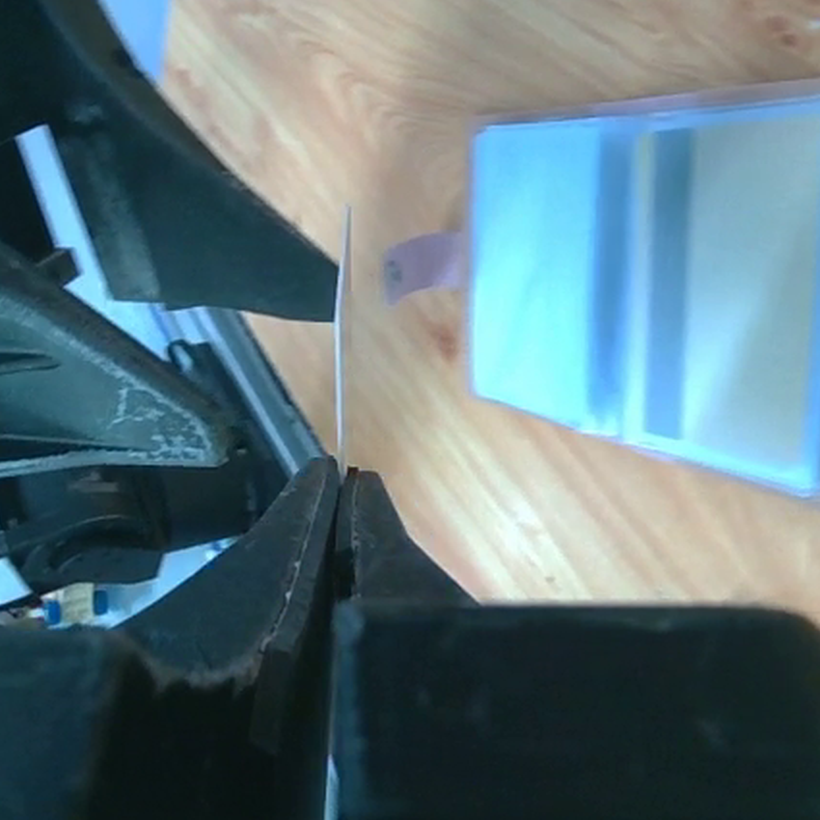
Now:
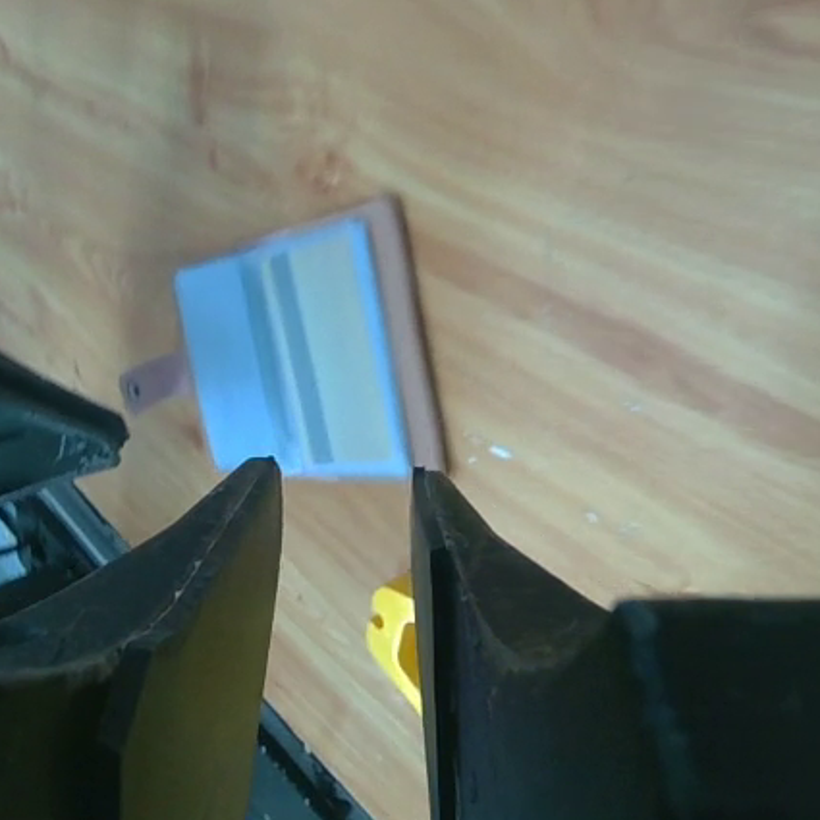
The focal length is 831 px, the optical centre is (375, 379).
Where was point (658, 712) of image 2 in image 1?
on the gripper
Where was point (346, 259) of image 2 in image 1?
[808, 156]
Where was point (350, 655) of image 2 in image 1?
hidden
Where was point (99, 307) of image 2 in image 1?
[346, 154]
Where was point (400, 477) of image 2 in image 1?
[799, 493]
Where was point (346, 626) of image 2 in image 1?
hidden
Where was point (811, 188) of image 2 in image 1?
out of view
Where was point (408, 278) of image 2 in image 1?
out of view
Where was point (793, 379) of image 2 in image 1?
out of view
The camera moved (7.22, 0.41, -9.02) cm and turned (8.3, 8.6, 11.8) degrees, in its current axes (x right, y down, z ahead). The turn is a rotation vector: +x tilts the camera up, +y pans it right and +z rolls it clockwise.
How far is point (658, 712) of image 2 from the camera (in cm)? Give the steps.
In image 1: it moves with the camera, so can't triangulate
Depth by eye ≈ 3.2 cm
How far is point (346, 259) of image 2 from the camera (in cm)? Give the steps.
In image 1: (808, 156)
Lens distortion: small
With the camera's turn undone = (808, 156) rotated by (-8.3, -8.6, -11.8) degrees = (613, 226)
Parallax in x = 613 - 346 = 267 px
Pixels from centre = 613 - 375 = 238 px
Depth = (focal length × move right - pixels from centre × move ahead) / parallax = (831 × 7.22 - 238 × (-9.02)) / 267 = (5999.82 - (-2146.76)) / 267 = 8146.58 / 267 = 30.5 cm
